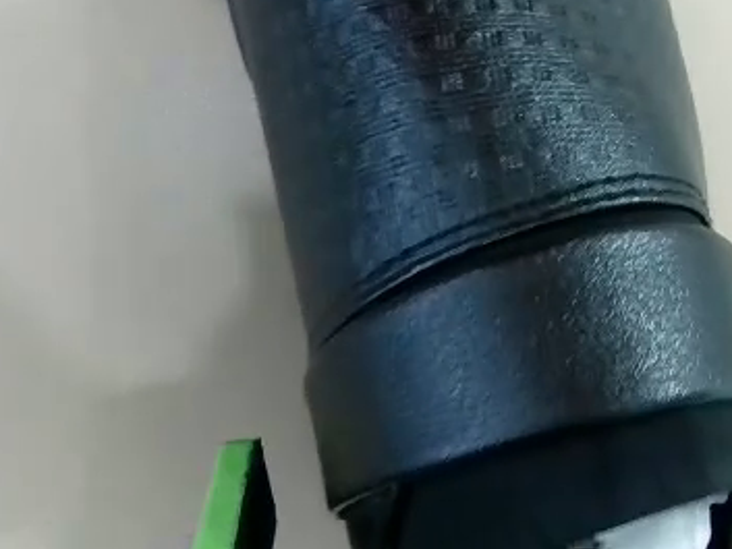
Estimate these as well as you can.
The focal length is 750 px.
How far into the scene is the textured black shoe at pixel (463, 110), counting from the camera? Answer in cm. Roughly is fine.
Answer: 10
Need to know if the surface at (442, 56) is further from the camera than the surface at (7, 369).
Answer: nope
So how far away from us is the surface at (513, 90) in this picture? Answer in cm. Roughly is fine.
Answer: 10
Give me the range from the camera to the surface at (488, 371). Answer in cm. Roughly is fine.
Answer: 9
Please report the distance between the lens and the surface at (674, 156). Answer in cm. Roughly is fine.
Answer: 10
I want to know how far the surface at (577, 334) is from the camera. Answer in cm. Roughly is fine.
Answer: 9
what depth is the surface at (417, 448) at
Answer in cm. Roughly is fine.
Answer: 9
